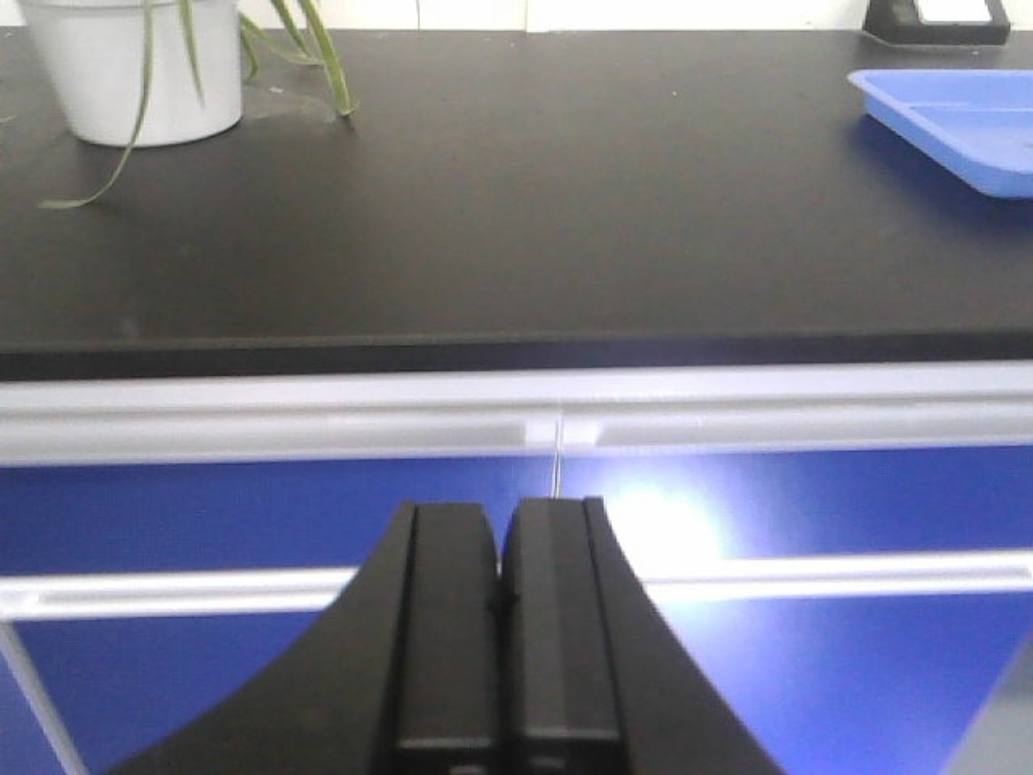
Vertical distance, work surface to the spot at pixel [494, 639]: 6 in.
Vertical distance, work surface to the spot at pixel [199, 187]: 0 in.
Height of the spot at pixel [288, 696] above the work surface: 6 in.
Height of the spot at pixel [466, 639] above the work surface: 6 in.
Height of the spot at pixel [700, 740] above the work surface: 6 in.
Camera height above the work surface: 9 in.
